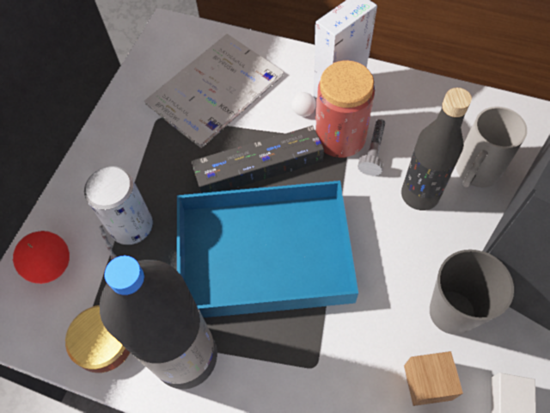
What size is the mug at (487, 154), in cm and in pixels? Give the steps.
Physical size ≈ 12.4 cm
Endpoints: (472, 185), (509, 109)
Size in the image = √((509 − 472)² + (185 − 109)²) = 85 px
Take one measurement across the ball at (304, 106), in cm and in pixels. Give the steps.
Physical size ≈ 3.7 cm
Endpoints: (304, 92), (304, 115)
Size in the image = 115 − 92 = 23 px
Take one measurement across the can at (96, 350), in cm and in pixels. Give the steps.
Physical size ≈ 8.4 cm
Endpoints: (75, 317), (109, 370)
Size in the image = √((109 − 75)² + (370 − 317)²) = 63 px
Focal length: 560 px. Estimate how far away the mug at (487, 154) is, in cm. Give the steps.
Distance from the camera = focal length × physical size ÷ size in the image = 560 × 12.4 ÷ 85 = 81.7 cm
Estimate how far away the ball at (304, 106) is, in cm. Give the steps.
Distance from the camera = focal length × physical size ÷ size in the image = 560 × 3.7 ÷ 23 = 90.1 cm
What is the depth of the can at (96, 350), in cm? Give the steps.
Distance from the camera = focal length × physical size ÷ size in the image = 560 × 8.4 ÷ 63 = 74.7 cm
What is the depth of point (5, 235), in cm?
107.8
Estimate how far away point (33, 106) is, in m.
1.050
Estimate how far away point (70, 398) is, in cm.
151.1
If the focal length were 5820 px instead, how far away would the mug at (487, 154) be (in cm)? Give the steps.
Distance from the camera = focal length × physical size ÷ size in the image = 5820 × 12.4 ÷ 85 = 849.0 cm
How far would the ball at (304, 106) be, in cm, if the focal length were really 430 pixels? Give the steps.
Distance from the camera = focal length × physical size ÷ size in the image = 430 × 3.7 ÷ 23 = 69.2 cm
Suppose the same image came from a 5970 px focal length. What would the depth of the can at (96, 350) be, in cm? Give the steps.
Distance from the camera = focal length × physical size ÷ size in the image = 5970 × 8.4 ÷ 63 = 796.0 cm
